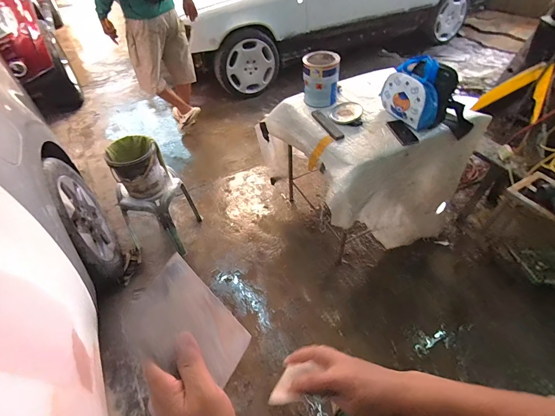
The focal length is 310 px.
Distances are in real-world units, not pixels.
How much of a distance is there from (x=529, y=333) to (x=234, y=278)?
1.569 meters

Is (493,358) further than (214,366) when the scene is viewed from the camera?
Yes

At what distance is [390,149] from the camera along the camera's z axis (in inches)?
50.53

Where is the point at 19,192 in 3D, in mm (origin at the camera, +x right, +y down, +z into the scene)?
(-856, -53, 1021)

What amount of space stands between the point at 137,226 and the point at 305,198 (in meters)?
1.140

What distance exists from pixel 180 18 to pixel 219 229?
1.723 metres

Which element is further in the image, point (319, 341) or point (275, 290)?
point (275, 290)

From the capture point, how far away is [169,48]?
7.804 ft

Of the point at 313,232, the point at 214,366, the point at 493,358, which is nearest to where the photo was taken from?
the point at 214,366

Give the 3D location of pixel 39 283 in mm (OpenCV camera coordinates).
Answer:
(-718, 228, 927)

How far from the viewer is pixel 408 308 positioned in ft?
5.509

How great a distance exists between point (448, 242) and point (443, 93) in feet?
3.232

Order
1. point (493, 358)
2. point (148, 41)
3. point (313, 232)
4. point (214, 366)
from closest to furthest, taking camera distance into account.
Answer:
point (214, 366) < point (493, 358) < point (313, 232) < point (148, 41)

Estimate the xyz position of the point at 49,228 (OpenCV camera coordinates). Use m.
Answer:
(-0.818, 0.073, 1.102)

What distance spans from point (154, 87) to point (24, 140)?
1.384 metres

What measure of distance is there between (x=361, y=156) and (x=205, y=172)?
1.553 m

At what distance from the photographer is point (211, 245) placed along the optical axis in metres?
1.911

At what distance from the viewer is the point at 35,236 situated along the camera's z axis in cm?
100.9

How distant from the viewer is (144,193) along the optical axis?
1.579 m

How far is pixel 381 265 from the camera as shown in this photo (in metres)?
1.823

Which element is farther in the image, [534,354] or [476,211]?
[476,211]

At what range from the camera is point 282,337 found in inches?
60.99

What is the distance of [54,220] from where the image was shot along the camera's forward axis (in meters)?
1.162
